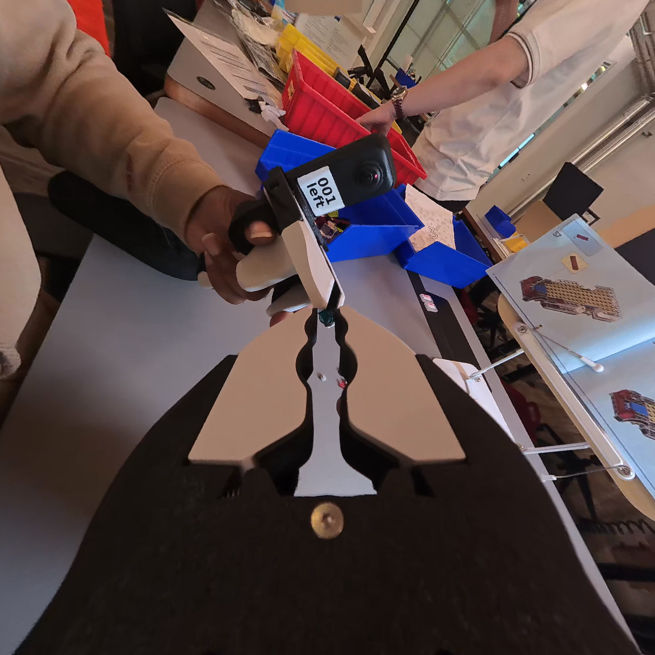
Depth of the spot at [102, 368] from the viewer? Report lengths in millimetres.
230

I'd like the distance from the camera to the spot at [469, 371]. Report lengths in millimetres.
567

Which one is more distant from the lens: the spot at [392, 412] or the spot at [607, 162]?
spot at [607, 162]

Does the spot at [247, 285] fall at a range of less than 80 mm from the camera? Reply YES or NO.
NO

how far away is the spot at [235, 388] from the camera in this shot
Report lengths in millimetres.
82

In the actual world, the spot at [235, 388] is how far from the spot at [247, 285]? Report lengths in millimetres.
104

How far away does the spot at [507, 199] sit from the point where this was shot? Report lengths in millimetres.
4688

